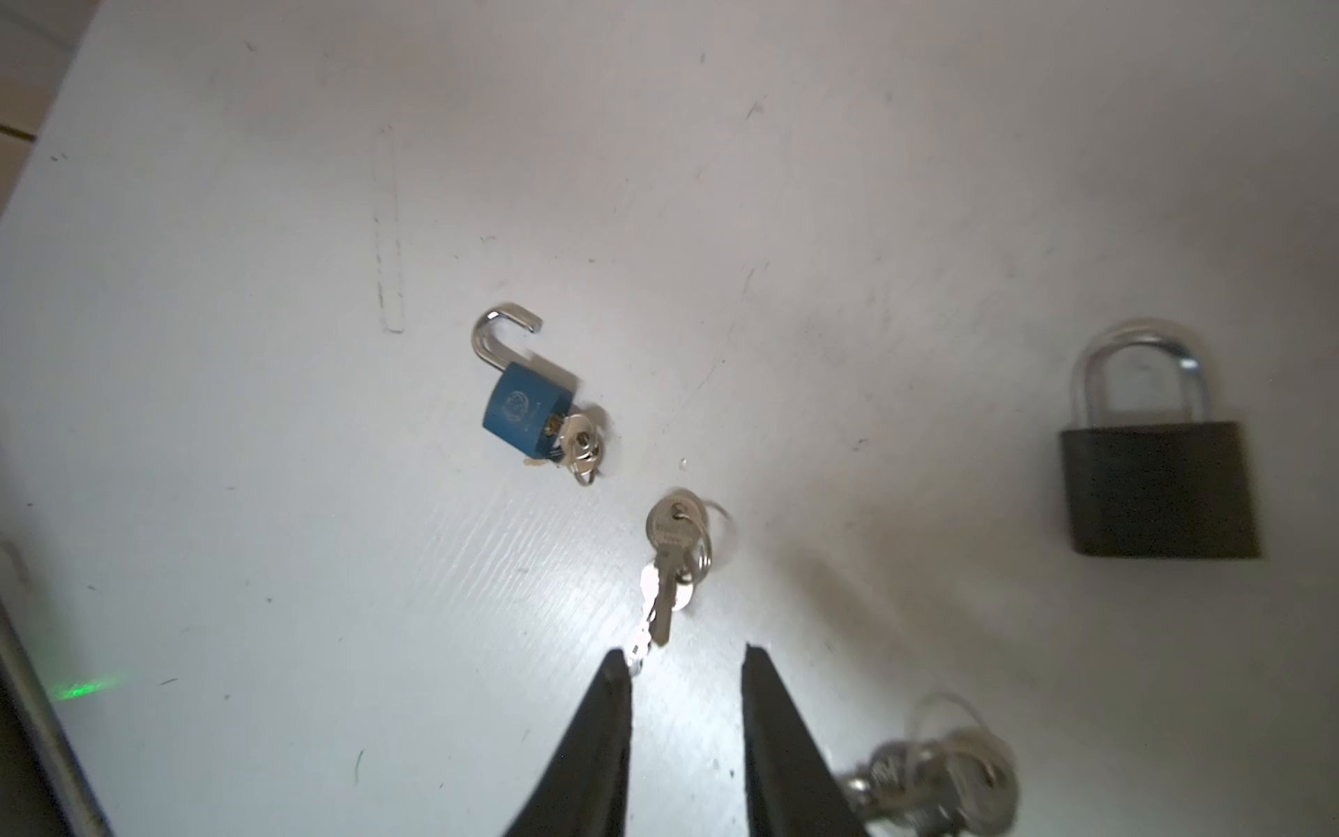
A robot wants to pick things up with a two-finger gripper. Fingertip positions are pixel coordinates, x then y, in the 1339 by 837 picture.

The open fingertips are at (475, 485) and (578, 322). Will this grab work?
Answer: Yes

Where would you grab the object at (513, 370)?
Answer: [[481, 455], [570, 345]]

